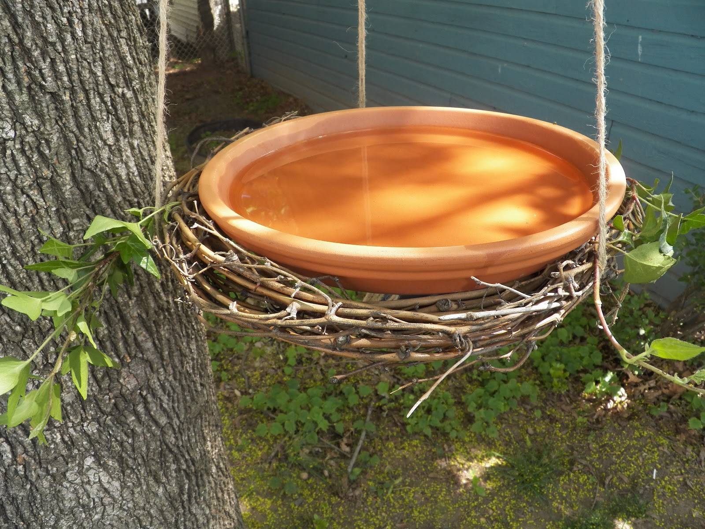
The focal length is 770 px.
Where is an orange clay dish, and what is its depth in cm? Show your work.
Position in the image: (410, 195)
Edges: (199, 191), (622, 195)
Span in pixels = √((622 − 199)² + (195 − 191)²) = 423 px
True span ≈ 37.4 cm
Depth = focal length × true span / span in pixels = 770 × 37.4 / 423 = 68.1 cm
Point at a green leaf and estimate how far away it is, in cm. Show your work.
Position in the image: (42, 407)
Edges: (33, 438), (49, 377)
Span in pixels = √((49 − 33)² + (438 − 377)²) = 63 px
True span ≈ 5.0 cm
Depth = focal length × true span / span in pixels = 770 × 5.0 / 63 = 61.1 cm
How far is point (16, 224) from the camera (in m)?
0.67
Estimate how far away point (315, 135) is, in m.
0.80
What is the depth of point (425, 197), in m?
0.68
